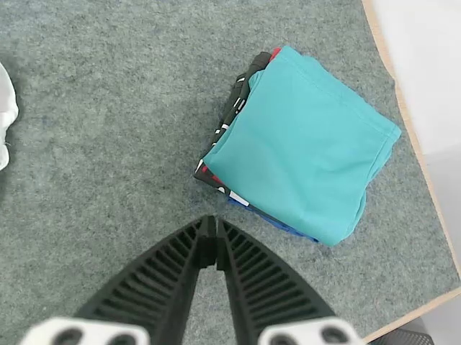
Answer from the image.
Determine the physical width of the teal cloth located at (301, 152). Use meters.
Roughly 0.138 meters
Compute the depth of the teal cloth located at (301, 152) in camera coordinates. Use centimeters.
Roughly 30.1 centimeters
